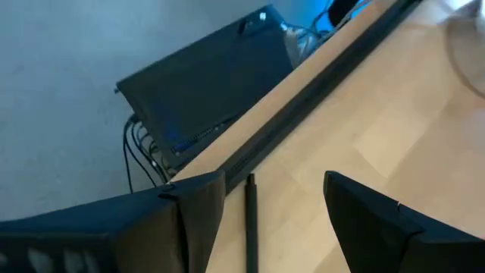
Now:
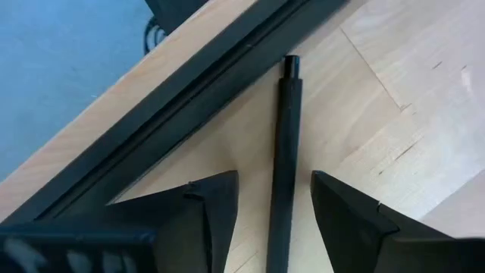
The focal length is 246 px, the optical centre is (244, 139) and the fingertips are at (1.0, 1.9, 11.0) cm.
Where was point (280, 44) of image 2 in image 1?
[245, 170]
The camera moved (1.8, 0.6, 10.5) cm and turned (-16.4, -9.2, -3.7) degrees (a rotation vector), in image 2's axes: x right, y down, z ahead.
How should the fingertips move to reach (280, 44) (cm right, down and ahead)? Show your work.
In image 1: (245, 170)
Lens distortion: small
Without the rotation = (245, 170) rotated by (16.4, 9.2, 3.7) degrees = (285, 100)
Parallax in y = 100 − 44 = 56 px
Pixels from centre = 100 − 139 = -39 px
Depth = (focal length × move down − pixels from centre × move ahead) ÷ parallax = (246 × 0.6 − (-39) × 10.5) ÷ 56 = (147.6 − (-409.5)) ÷ 56 = 557.1 ÷ 56 = 9.9 cm
Right of the camera = (x − centre x) × depth ÷ focal length = (280 − 244) × 9.9 ÷ 246 = 1.4 cm
Down from the camera = (y − centre y) × depth ÷ focal length = (44 − 139) × 9.9 ÷ 246 = -3.8 cm
From the fingertips = (right, down, depth) − fingertips = (1.4, -3.8, 9.9) − (1.0, 1.9, 11.0) = (0.4, -5.7, -1.1) cm
Between the fingers? no
